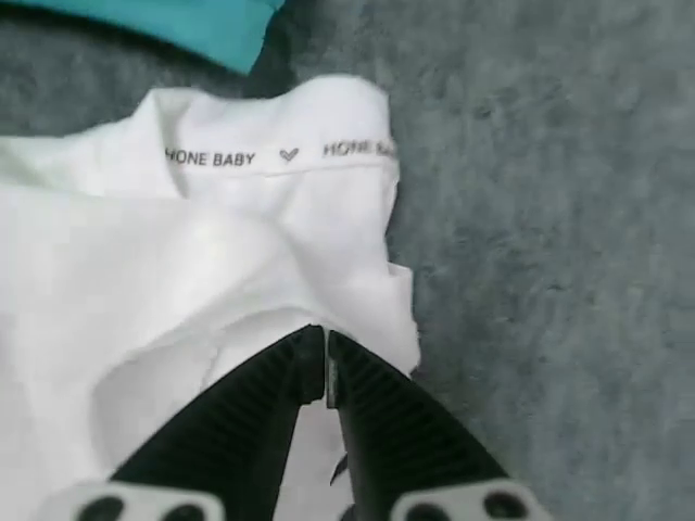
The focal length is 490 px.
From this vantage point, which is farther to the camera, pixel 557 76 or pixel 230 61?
pixel 557 76

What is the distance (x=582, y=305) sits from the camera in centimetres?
20.7

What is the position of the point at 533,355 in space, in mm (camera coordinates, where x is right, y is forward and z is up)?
(72, 203, -39)

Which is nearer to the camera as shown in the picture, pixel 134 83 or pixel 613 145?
pixel 134 83

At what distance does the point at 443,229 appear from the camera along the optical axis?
0.18m

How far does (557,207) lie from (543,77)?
1.98 inches

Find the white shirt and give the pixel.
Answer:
(163,282)

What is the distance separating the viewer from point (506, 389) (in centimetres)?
20.1

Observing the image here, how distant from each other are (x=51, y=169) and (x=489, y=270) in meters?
0.15

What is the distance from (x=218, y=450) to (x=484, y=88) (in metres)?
0.15

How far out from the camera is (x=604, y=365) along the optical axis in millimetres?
215

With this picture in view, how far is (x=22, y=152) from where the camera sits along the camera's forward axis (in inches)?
5.37

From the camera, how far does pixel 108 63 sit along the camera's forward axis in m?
0.14

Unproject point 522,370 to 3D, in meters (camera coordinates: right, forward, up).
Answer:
(0.068, 0.202, -0.045)

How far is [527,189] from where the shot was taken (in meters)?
0.19

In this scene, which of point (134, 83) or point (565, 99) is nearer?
point (134, 83)

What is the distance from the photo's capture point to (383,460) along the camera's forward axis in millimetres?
86

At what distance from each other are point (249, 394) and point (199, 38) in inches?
3.97
